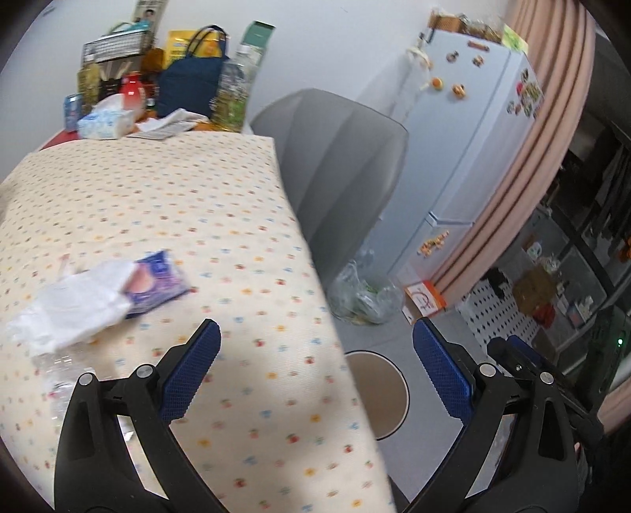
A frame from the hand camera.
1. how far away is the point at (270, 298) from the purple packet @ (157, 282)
About 4.3 inches.
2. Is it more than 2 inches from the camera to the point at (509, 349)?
Yes.
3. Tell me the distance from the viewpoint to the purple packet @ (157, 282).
About 7.0 inches.
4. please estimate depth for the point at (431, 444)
About 29.8 inches.
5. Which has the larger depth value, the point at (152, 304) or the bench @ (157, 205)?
The bench @ (157, 205).
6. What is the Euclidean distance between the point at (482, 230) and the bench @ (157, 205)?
About 55.3 inches.
